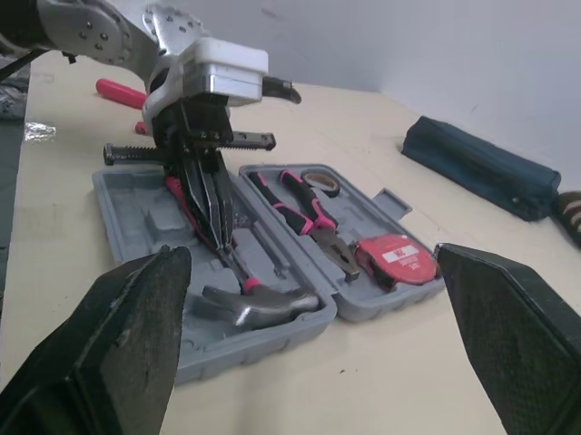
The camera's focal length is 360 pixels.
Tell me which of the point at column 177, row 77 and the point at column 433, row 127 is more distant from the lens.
the point at column 433, row 127
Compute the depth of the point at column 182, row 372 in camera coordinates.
173 mm
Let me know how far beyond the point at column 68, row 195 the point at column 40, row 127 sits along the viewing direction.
82 mm
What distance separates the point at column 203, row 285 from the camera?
223 mm
